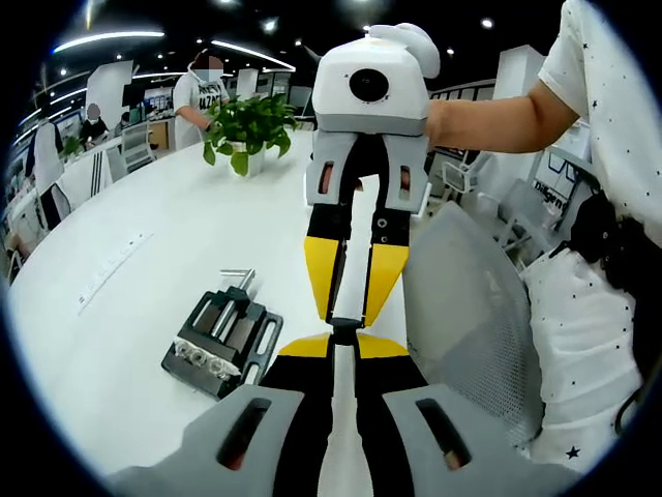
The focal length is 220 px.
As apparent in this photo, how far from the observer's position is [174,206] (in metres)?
0.49

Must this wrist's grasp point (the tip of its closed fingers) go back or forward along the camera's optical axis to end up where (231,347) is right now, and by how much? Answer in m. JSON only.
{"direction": "forward", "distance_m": 0.094}

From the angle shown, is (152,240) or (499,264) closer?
(499,264)

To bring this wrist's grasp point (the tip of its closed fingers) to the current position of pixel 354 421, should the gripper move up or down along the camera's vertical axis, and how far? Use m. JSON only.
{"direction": "down", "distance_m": 0.158}

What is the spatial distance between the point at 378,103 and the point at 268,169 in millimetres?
780

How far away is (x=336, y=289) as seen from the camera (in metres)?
0.13

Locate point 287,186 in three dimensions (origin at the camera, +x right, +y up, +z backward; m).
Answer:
(-0.170, 0.176, -0.688)

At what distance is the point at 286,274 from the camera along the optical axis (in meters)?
0.38

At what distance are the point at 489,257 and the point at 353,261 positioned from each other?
0.851 ft

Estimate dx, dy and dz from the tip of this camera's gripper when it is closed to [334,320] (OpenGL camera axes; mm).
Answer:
(-6, 12, -6)

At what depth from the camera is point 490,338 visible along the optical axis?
0.692 feet

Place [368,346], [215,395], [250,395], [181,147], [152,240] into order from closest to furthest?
1. [250,395]
2. [368,346]
3. [215,395]
4. [152,240]
5. [181,147]

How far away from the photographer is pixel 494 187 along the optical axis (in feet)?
6.55

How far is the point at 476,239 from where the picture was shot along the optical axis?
1.060ft

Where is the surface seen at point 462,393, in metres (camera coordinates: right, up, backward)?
(0.151, -0.187, -0.186)

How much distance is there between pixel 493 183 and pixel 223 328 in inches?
108.07

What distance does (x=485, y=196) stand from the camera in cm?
184.5

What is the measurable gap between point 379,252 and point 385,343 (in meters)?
0.05

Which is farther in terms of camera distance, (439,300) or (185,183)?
(185,183)

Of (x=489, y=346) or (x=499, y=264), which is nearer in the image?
(x=489, y=346)

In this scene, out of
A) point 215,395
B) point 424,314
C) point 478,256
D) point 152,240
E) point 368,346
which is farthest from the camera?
point 152,240

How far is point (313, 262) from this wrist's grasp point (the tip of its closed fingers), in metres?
0.05

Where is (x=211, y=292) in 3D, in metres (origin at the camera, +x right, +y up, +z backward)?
(-0.206, -0.083, -0.303)

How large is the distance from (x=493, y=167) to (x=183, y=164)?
2.90 m

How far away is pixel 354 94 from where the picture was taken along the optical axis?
0.11 metres

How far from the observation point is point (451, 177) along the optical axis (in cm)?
226.2

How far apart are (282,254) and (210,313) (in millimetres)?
195
